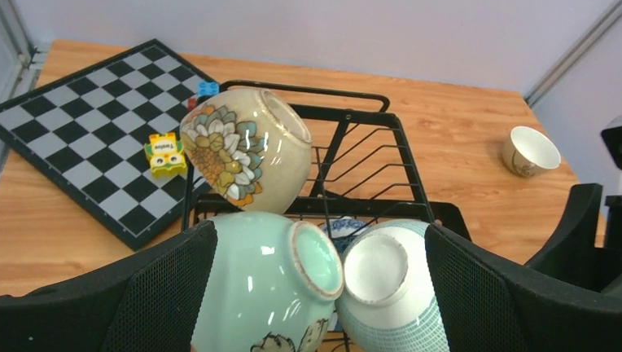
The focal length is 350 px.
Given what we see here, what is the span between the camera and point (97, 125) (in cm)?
54.9

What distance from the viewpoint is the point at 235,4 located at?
664mm

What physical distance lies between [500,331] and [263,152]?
19.4 cm

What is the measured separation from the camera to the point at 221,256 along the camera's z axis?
0.664 feet

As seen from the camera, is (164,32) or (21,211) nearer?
(21,211)

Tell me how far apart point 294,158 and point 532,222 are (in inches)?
24.68

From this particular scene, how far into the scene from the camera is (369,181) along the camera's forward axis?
25.37 inches

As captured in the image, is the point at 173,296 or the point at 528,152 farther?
the point at 528,152

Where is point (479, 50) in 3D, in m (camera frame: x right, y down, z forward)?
(0.402, -0.300, 0.833)

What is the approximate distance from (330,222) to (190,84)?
387 millimetres

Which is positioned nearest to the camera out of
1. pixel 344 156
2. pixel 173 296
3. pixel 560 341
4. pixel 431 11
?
pixel 560 341

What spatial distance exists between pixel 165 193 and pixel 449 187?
1.691 feet

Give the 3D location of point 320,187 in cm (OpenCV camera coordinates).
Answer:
(1.3, 1.5, 47.3)

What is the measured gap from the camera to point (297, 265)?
0.196 meters

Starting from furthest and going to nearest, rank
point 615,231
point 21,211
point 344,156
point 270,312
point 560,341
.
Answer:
point 344,156 > point 21,211 > point 615,231 > point 270,312 > point 560,341

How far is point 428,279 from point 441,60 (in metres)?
0.748

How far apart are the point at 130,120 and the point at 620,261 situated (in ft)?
2.057

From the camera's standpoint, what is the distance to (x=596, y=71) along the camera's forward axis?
825 millimetres

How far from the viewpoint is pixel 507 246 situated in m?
0.633

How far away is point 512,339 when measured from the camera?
0.261 ft

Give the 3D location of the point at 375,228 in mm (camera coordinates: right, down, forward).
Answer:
(49, 39, 262)

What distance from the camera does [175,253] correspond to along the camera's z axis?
4.35 inches

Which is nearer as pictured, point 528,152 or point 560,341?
point 560,341
